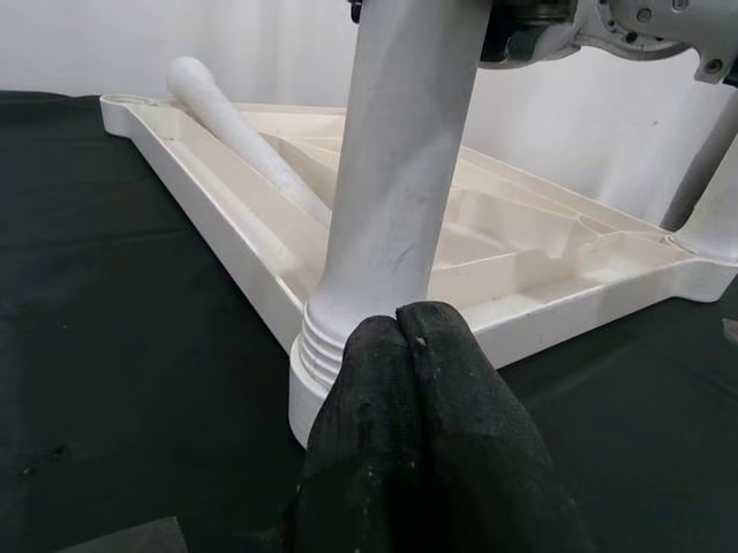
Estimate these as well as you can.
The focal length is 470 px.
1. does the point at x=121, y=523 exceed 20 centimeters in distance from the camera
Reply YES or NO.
NO
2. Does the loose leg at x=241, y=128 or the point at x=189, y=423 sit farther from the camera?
The loose leg at x=241, y=128.
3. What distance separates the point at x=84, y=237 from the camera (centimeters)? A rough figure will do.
Roughly 31 centimeters from the viewpoint.
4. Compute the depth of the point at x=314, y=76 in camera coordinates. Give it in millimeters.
Depth: 708 millimeters.
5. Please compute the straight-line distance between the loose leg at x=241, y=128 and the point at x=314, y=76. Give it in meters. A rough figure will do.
0.35 meters
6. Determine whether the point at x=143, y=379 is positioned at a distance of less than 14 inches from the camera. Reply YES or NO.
YES
